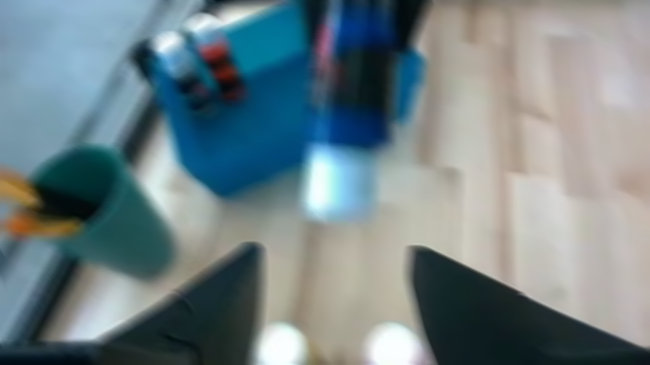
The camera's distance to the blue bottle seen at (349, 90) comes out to 12.9 centimetres.
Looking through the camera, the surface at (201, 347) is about 5.9 centimetres away.
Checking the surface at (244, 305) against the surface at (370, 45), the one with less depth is the surface at (244, 305).
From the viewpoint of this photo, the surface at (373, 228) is 37.3 centimetres away.
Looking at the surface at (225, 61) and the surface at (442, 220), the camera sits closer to the surface at (442, 220).
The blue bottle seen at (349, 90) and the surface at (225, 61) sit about 35.6 centimetres from each other.
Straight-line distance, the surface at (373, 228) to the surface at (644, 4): 42.0 centimetres.
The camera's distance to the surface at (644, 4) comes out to 48.3 centimetres.
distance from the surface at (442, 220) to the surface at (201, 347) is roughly 33.4 centimetres
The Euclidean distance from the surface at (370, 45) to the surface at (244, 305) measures 8.8 centimetres.
